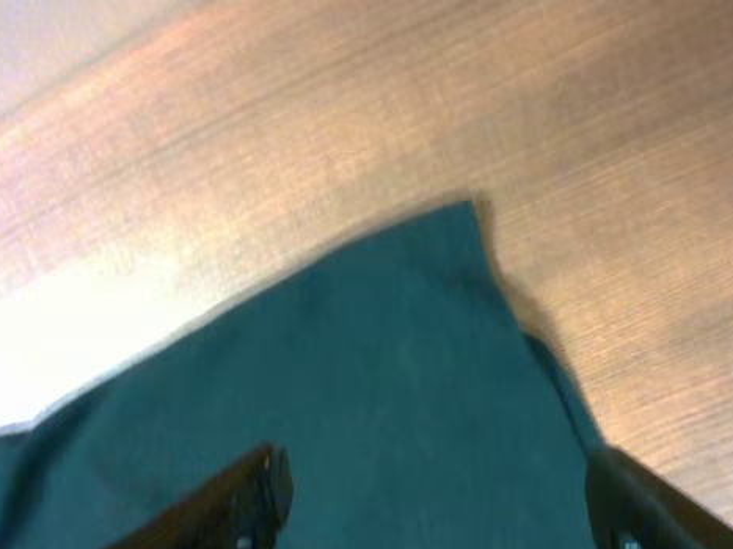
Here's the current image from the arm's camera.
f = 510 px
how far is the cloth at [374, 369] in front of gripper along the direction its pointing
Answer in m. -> 0.145 m
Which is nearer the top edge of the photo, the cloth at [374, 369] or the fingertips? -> the cloth at [374, 369]
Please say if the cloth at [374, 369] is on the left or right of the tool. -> left
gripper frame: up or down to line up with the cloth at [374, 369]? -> down
